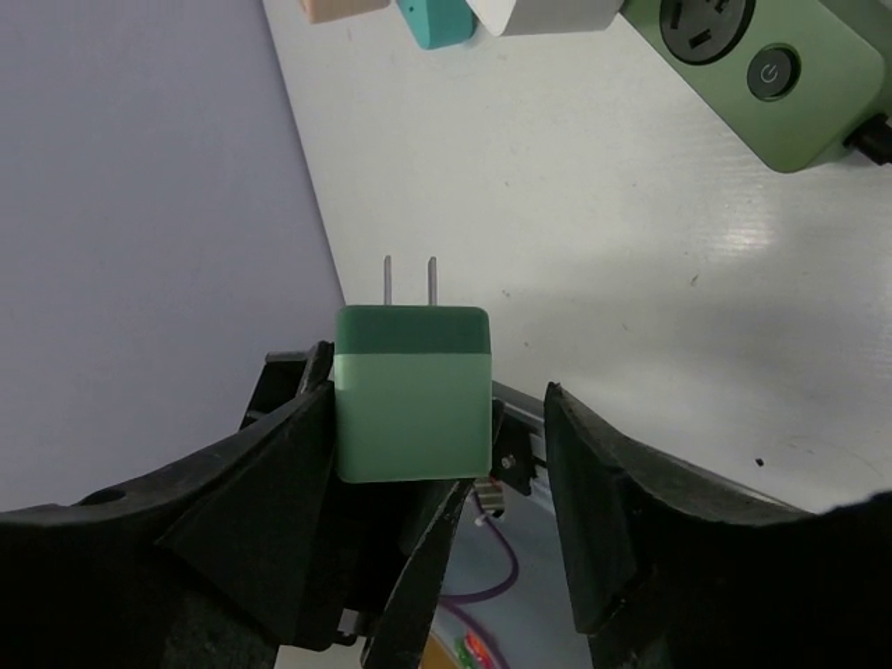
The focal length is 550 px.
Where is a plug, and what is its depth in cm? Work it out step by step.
Location: (414, 396)
Endpoints: (335, 371), (491, 365)
Apparent size = √((491 − 335)² + (371 − 365)²) = 156 px
Physical size ≈ 3.9 cm
Distance = focal length × physical size ÷ apparent size = 550 × 3.9 ÷ 156 = 13.8 cm
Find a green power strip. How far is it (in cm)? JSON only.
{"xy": [758, 70], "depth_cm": 18.2}
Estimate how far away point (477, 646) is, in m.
0.782
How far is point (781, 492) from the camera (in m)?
0.266
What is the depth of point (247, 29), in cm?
65.3
